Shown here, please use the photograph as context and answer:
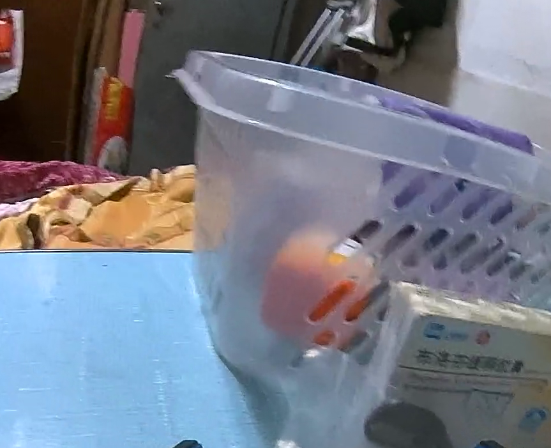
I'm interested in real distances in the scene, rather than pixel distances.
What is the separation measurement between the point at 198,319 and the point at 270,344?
0.056 meters

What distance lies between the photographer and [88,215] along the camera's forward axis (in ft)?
3.402

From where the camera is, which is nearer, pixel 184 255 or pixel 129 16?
pixel 184 255

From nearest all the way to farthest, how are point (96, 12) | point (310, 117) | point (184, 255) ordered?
point (310, 117) < point (184, 255) < point (96, 12)

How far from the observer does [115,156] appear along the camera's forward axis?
96.25 inches

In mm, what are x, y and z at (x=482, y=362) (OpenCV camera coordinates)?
(80, 51, 167)

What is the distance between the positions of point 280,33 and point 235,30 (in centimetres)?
26.6

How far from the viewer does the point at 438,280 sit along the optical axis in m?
0.181

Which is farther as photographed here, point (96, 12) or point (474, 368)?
point (96, 12)

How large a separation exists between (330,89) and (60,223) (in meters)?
0.753

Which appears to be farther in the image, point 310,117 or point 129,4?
point 129,4

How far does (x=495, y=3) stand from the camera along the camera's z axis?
1109mm

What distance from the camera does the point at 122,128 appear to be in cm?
242.8

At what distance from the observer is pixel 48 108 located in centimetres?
205.5

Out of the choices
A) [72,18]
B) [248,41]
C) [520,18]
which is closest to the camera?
[520,18]

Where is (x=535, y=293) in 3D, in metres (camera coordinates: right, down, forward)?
(0.127, 0.029, 0.208)

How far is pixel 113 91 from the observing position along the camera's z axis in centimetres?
231.5

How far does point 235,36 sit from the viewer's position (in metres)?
2.540

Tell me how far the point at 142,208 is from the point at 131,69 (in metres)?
1.619

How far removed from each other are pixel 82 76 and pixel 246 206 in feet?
7.776

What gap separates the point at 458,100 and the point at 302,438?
49.05 inches

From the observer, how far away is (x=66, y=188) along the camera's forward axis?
1.070 meters

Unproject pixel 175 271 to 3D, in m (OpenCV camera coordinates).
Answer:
(-0.061, 0.027, 0.286)
